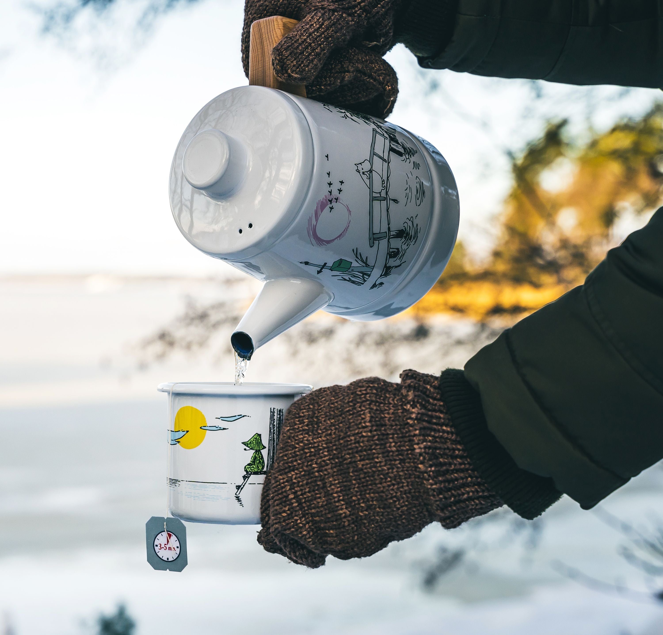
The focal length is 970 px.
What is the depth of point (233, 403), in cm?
57.2
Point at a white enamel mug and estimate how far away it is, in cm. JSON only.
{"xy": [223, 447], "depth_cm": 57.4}
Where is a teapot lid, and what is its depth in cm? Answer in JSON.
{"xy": [241, 172], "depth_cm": 57.2}
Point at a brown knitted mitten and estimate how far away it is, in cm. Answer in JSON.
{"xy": [367, 472], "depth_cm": 52.7}
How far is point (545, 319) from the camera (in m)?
0.506
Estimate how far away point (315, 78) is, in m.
0.607
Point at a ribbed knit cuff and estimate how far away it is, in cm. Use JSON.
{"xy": [443, 455], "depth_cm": 51.5}
